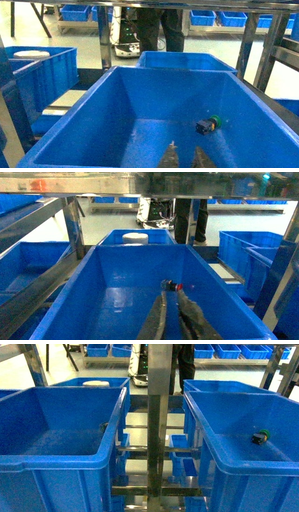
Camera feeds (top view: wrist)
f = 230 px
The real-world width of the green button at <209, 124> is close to 4 centimetres.
